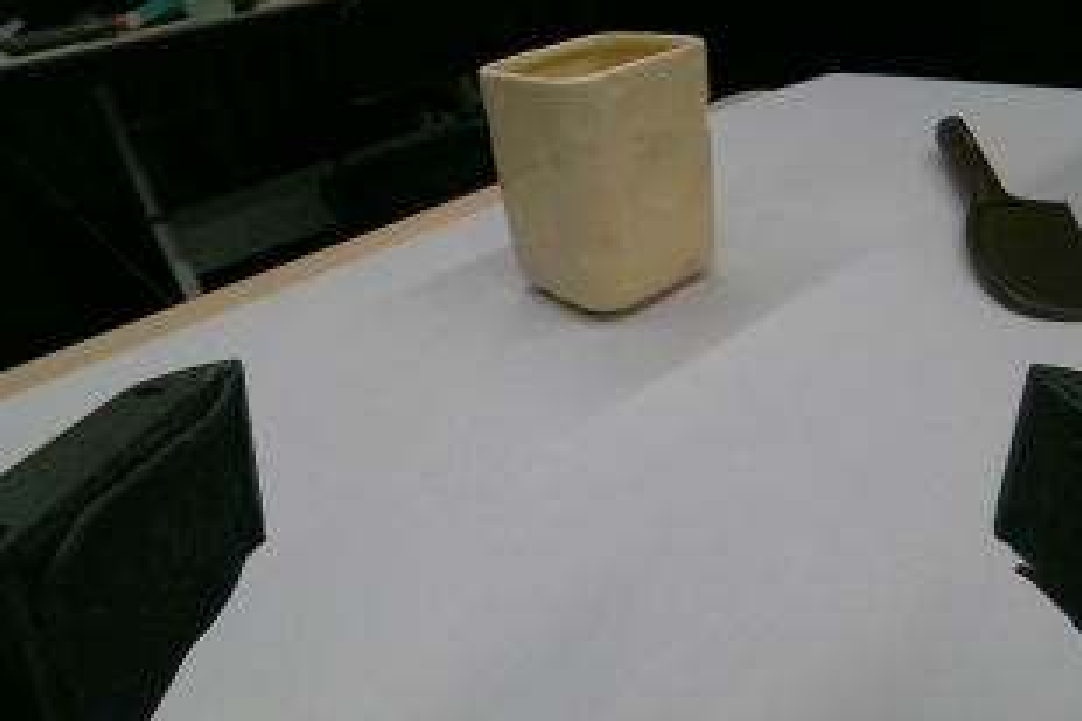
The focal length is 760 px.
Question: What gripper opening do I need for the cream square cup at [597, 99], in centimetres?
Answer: I'd put it at 9.8 cm.

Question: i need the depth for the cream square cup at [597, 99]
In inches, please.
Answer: It's roughly 12.0 in from the lens.

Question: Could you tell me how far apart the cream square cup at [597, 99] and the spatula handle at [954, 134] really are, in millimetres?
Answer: I'd say 262 mm.

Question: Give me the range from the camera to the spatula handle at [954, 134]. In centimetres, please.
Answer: I'd say 44.8 cm.

